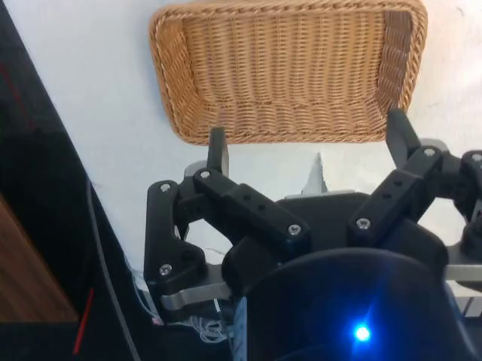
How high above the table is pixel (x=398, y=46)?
About 3.7 centimetres.
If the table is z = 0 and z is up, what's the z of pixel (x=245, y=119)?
About 3.1 centimetres.
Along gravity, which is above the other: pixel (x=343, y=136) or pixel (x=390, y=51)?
Pixel (x=343, y=136).
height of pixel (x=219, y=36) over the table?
About 1.6 centimetres.
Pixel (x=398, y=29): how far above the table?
About 3.3 centimetres.
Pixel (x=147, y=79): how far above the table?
About 0.0 centimetres.
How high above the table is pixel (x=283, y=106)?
About 1.6 centimetres.
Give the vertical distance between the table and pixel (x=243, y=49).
About 1.6 centimetres.
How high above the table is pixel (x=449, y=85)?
About 0.0 centimetres.
